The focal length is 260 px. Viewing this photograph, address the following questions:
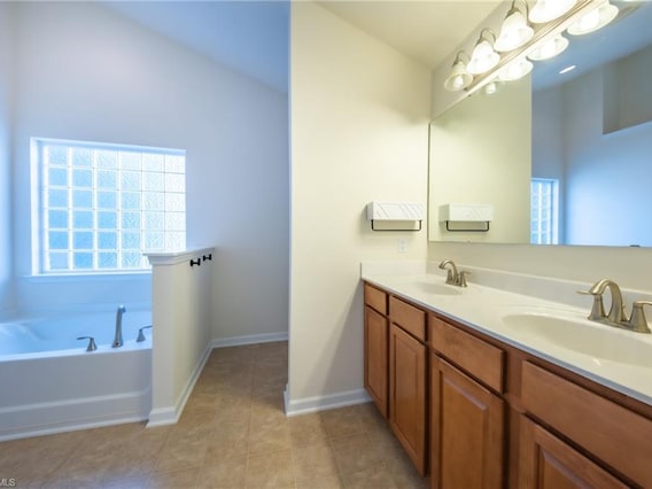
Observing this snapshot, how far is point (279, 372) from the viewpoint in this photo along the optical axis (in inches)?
88.4

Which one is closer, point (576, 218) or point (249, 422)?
point (576, 218)

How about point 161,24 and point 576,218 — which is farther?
point 161,24

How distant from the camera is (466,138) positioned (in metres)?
1.63

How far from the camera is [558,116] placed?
1129 millimetres

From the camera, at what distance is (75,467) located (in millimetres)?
1309

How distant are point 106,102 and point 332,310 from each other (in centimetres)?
288

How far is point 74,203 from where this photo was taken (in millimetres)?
2664

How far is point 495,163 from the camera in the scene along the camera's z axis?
1463 mm

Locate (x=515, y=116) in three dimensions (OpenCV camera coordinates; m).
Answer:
(1.00, -0.67, 1.33)

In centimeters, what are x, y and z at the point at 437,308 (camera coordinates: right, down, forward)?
(44, 25, 99)

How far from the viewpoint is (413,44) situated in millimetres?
1724

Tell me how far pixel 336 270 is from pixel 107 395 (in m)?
1.61

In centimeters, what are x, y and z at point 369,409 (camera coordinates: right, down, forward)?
(30, 111, 174)

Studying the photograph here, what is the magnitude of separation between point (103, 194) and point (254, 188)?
1.49 meters

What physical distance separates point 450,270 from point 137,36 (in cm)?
352

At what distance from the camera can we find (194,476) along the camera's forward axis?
1251mm

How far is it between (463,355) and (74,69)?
148 inches

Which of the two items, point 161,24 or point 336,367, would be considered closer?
point 336,367

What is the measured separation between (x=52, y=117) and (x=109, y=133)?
440 mm

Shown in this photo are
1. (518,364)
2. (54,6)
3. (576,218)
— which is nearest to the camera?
(518,364)

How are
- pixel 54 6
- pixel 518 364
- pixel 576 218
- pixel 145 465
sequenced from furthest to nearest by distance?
pixel 54 6, pixel 145 465, pixel 576 218, pixel 518 364

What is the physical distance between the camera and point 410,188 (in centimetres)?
184
